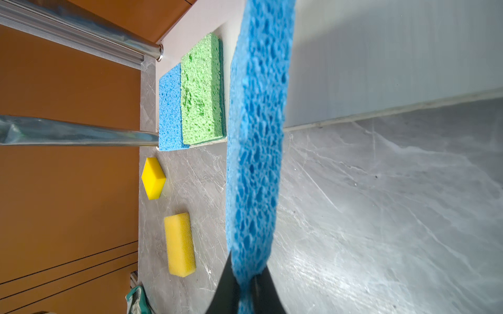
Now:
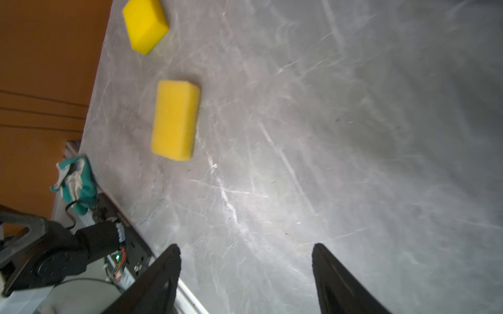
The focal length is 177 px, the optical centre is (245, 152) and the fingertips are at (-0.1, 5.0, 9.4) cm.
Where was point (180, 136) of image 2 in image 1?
[181, 256]
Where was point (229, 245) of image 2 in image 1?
out of view
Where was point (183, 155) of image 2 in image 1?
[187, 270]
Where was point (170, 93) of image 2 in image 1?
[170, 225]
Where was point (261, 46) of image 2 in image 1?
[209, 175]
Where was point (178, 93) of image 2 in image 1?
[173, 224]
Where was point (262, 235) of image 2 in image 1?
out of view
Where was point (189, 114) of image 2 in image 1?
[183, 236]
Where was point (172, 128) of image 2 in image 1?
[176, 251]
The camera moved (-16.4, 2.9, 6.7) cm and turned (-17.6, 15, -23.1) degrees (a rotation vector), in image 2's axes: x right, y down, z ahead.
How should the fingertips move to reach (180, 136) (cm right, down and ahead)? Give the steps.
Same point in image 1: (181, 256)
Lens distortion: small
Corrected for the turn = (181, 256) rotated by (17.6, -15, 23.1) degrees = (104, 161)
Parallax in x = 104 − 180 = -76 px
Pixels from centre = 104 − 245 = -141 px
Depth = (focal length × move right − pixels from centre × move ahead) / parallax = (177 × (-16.4) − (-141) × 6.7) / (-76) = (-2902.8 − (-944.7)) / (-76) = -1958.1 / (-76) = 25.8 cm
Right of the camera ≈ -9.5 cm
Down from the camera ≈ -2.1 cm
Offset = (right, down, depth) − fingertips = (-9.5, -2.1, 25.8) − (-0.1, 5.0, 9.4) = (-9.4, -7.1, 16.4) cm
Between the fingers? no
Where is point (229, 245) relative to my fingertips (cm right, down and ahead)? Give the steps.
Same point in image 1: out of view, so can't triangulate
Depth ≈ 25.7 cm
Right of the camera ≈ -2.4 cm
Down from the camera ≈ 12.8 cm
Offset = (right, down, depth) − fingertips = (-2.4, 12.8, 25.7) − (-0.1, 5.0, 9.4) = (-2.3, 7.8, 16.3) cm
Between the fingers? no
